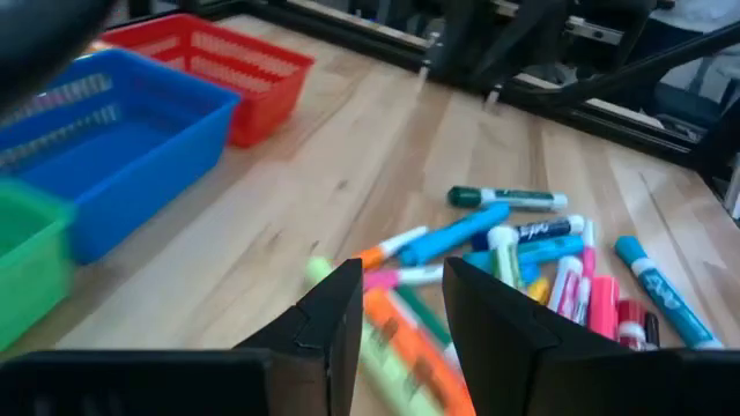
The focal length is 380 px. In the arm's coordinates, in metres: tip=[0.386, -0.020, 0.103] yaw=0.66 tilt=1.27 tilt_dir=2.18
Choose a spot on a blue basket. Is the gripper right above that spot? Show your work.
Blue basket: pixel (113, 139)
Going straight down, the gripper lands: below the picture
Gap right in the picture ≈ -0.201 m
Gap up in the picture ≈ 0.188 m
Picture right, in the arm's axes = (cos(yaw), sin(yaw)) = (cos(0.66), sin(0.66)) = (0.790, 0.613)
Picture up, in the arm's axes = (-sin(yaw), cos(yaw)) = (-0.613, 0.790)
Move = gap right × picture right + gap up × picture up = -0.201 × (0.790, 0.613) + 0.188 × (-0.613, 0.790) = (-0.274, 0.025) m
New position = tip + move = (0.386, -0.020) + (-0.274, 0.025) = (0.112, 0.005) m
Distance to move = √((-0.274)² + 0.025²) = 0.275 m
Lined up (within 0.02 m)? 0.275 ≥ 0.02, so no
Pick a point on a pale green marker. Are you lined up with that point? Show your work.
Pale green marker: pixel (405, 392)
Going straight down, the gripper lands: below the picture
Gap right in the picture ≈ 0.023 m
Gap up in the picture ≈ 0.014 m
Picture right, in the arm's axes = (cos(yaw), sin(yaw)) = (cos(0.66), sin(0.66)) = (0.790, 0.613)
Picture up, in the arm's axes = (-sin(yaw), cos(yaw)) = (-0.613, 0.790)
Move = gap right × picture right + gap up × picture up = 0.023 × (0.790, 0.613) + 0.014 × (-0.613, 0.790) = (0.010, 0.025) m
New position = tip + move = (0.386, -0.020) + (0.010, 0.025) = (0.396, 0.005) m
Distance to move = √(0.010² + 0.025²) = 0.027 m
Lined up (within 0.02 m)? 0.027 ≥ 0.02, so no
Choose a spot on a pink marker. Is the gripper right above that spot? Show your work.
Pink marker: pixel (414, 276)
Going straight down, the gripper lands: below the picture
Gap right in the picture ≈ 0.035 m
Gap up in the picture ≈ 0.094 m
Picture right, in the arm's axes = (cos(yaw), sin(yaw)) = (cos(0.66), sin(0.66)) = (0.790, 0.613)
Picture up, in the arm's axes = (-sin(yaw), cos(yaw)) = (-0.613, 0.790)
Move = gap right × picture right + gap up × picture up = 0.035 × (0.790, 0.613) + 0.094 × (-0.613, 0.790) = (-0.030, 0.096) m
New position = tip + move = (0.386, -0.020) + (-0.030, 0.096) = (0.356, 0.076) m
Distance to move = √((-0.030)² + 0.096²) = 0.101 m
Lined up (within 0.02 m)? 0.101 ≥ 0.02, so no
